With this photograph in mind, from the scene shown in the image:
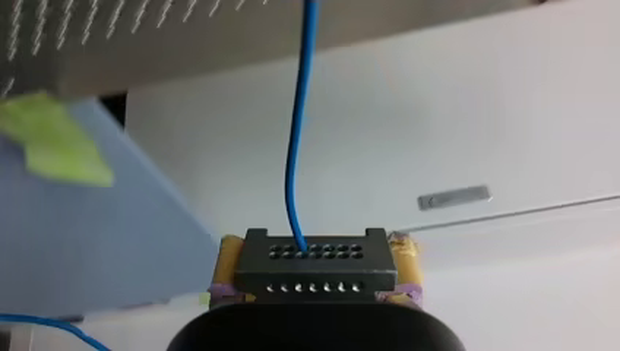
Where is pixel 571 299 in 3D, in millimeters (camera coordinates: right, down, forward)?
(484, 207, 825)

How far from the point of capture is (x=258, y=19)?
1.048 ft

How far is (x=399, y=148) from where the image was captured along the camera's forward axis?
58.1 centimetres

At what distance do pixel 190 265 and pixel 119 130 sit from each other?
1.007ft

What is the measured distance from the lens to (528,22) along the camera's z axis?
1.255 ft

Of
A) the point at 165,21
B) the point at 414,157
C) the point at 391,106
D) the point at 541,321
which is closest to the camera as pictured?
the point at 165,21

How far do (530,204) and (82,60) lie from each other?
0.69m

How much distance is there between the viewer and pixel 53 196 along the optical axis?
0.52m

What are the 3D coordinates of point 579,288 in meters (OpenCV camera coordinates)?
(0.502, 0.189, 0.827)

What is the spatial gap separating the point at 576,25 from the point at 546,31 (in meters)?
0.03

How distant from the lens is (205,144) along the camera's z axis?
0.54m

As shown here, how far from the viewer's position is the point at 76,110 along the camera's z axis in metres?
0.39

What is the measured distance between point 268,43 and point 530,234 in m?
0.64

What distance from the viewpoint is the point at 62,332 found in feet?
3.31

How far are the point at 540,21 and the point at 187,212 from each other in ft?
1.42

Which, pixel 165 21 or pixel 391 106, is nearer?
pixel 165 21

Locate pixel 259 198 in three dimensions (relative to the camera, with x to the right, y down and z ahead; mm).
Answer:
(-80, 16, 673)

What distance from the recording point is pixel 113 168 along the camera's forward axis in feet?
1.54

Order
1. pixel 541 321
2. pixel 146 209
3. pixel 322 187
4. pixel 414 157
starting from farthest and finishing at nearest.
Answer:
pixel 541 321
pixel 322 187
pixel 414 157
pixel 146 209

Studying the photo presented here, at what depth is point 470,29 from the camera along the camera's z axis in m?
0.39

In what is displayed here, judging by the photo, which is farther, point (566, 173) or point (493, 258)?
point (493, 258)

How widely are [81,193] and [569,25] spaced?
53.1 centimetres

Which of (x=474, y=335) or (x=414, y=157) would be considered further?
(x=474, y=335)
